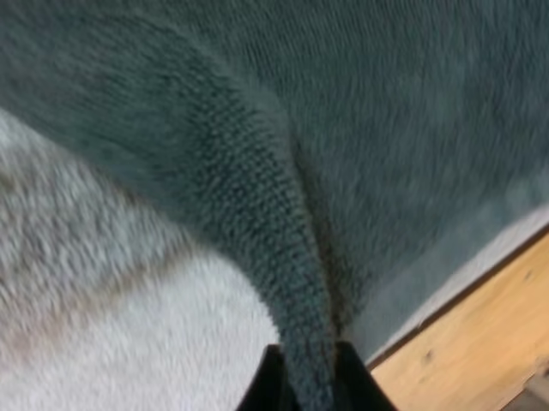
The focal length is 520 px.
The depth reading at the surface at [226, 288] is 0.13 meters.
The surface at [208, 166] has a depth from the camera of 0.11 meters.
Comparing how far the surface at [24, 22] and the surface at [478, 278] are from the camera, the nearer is the surface at [24, 22].
